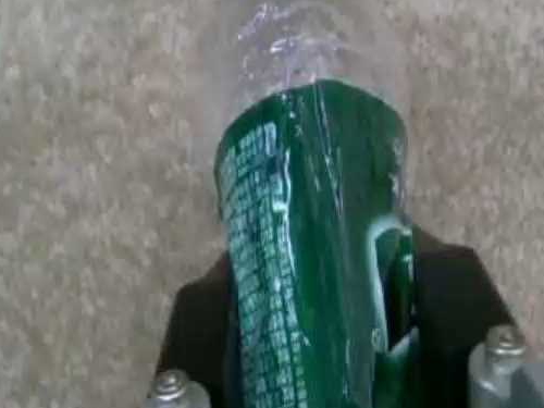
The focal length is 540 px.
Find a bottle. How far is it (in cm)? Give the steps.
Location: (303, 127)
Edge pixels: (234, 277), (412, 263)
Size in the image = sqrt((412 - 234)^2 + (277 - 263)^2) = 179 px
Physical size ≈ 3.3 cm
Distance = focal length * physical size / size in the image = 540 * 3.3 / 179 = 10.0 cm
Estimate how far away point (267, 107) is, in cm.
10.3
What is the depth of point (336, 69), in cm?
10.9
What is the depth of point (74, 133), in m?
0.16
